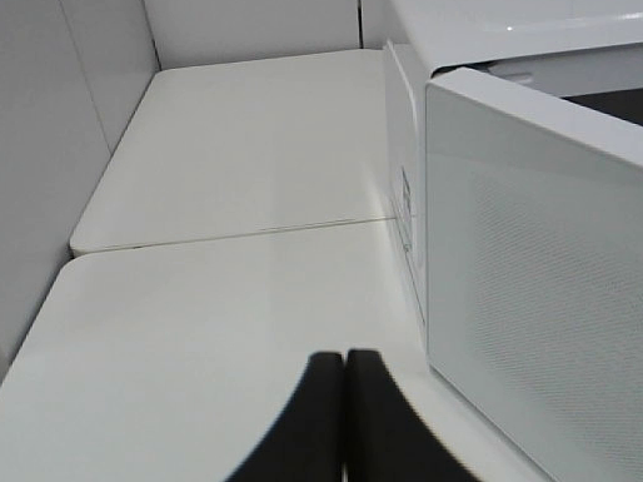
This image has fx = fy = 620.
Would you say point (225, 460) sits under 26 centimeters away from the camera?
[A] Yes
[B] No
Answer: [B] No
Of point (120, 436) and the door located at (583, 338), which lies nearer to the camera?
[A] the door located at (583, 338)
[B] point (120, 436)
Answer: [A] the door located at (583, 338)
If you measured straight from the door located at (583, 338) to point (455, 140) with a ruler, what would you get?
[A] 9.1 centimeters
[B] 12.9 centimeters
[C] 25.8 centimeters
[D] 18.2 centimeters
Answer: [B] 12.9 centimeters
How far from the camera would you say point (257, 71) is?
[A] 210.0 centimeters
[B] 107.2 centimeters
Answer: [B] 107.2 centimeters
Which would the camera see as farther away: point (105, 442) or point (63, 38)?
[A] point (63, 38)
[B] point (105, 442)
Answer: [A] point (63, 38)
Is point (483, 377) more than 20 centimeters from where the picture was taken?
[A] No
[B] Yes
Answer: [B] Yes
